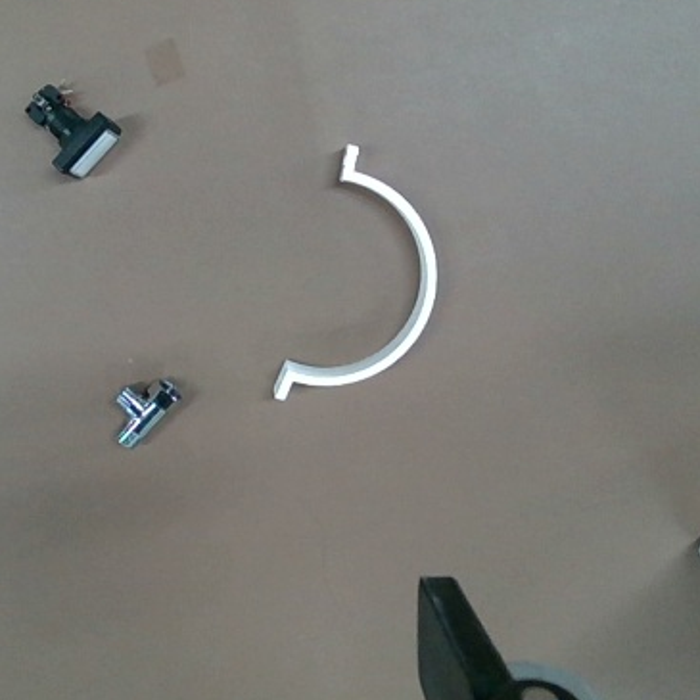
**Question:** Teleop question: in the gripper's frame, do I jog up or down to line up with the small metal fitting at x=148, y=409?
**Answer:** down

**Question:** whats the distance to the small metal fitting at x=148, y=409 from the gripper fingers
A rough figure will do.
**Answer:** 41 centimetres

